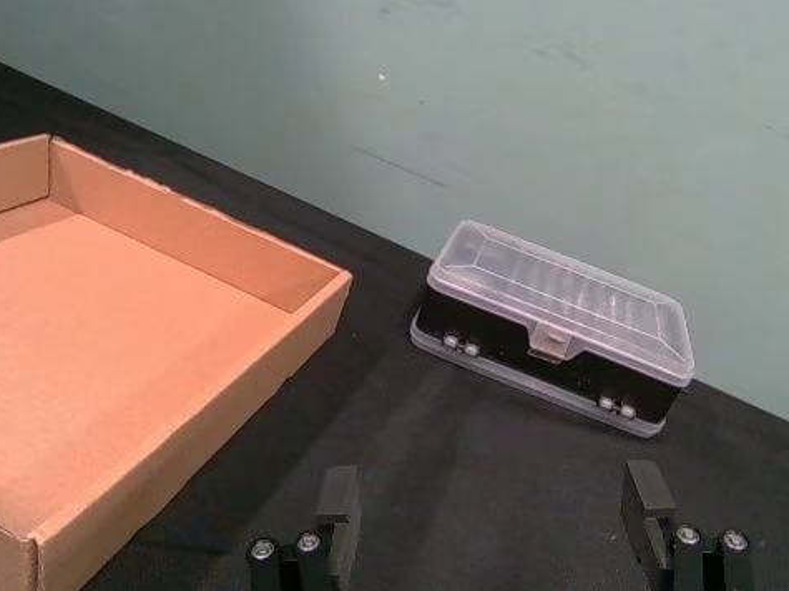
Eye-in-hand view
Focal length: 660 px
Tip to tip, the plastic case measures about 15.1 cm.
